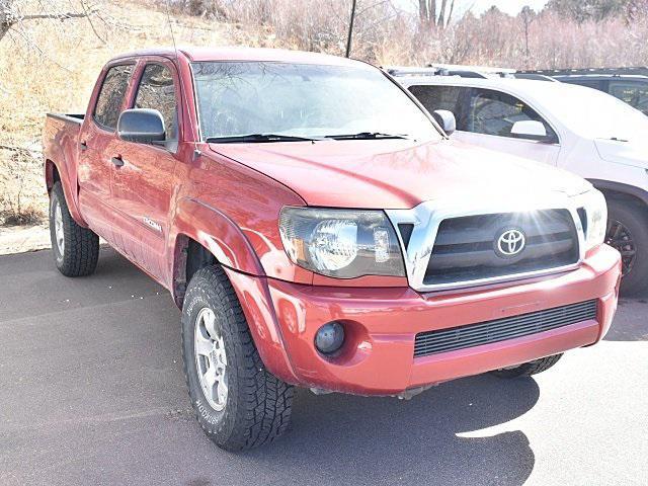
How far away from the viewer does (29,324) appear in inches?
187

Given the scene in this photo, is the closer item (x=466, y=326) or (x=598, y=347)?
(x=466, y=326)

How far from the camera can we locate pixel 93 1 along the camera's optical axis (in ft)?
29.6

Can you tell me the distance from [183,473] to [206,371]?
0.49 metres

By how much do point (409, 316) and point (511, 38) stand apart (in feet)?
80.6

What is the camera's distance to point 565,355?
4.31m

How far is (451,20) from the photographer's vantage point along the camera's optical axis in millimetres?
26656

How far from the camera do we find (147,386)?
150 inches

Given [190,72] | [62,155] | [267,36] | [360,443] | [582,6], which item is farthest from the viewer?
[582,6]

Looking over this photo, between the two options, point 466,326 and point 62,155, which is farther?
point 62,155

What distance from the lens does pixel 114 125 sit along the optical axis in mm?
4648

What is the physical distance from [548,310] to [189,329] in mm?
1624

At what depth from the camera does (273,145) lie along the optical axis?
3.55 metres

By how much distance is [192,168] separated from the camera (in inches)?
134

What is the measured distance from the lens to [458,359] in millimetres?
2736

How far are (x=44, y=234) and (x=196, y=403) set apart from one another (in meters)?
4.77

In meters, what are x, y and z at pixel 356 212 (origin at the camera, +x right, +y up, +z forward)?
(0.13, 0.12, 2.69)

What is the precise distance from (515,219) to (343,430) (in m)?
1.30

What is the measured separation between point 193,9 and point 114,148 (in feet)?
67.3

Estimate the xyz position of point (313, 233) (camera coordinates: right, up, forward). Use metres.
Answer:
(-0.04, 0.04, 2.68)

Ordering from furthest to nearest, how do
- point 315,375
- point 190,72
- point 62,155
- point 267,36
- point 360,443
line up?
point 267,36 → point 62,155 → point 190,72 → point 360,443 → point 315,375

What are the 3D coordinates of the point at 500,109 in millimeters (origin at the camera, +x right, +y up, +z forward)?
(1597, 1204, 6402)

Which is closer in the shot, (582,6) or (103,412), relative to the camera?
(103,412)
